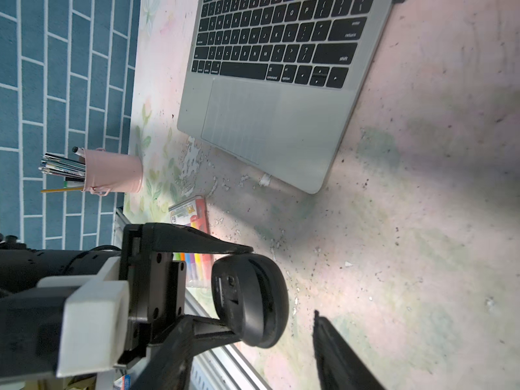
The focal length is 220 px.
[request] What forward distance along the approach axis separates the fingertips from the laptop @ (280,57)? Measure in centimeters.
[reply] Around 22.7 cm.
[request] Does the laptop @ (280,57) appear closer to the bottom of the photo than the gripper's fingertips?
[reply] No.
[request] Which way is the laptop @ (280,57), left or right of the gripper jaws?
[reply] Right.
